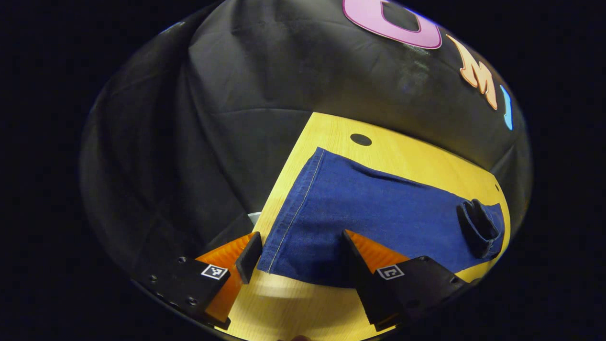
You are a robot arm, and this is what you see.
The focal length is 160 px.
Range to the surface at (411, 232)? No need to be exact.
Its depth is about 16 centimeters.
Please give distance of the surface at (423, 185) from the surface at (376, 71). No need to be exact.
They're about 35 centimeters apart.
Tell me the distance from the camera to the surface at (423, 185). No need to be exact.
Its depth is about 22 centimeters.
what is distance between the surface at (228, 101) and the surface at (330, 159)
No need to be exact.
I'd say 40 centimeters.
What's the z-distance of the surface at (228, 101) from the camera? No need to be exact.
I'd say 41 centimeters.
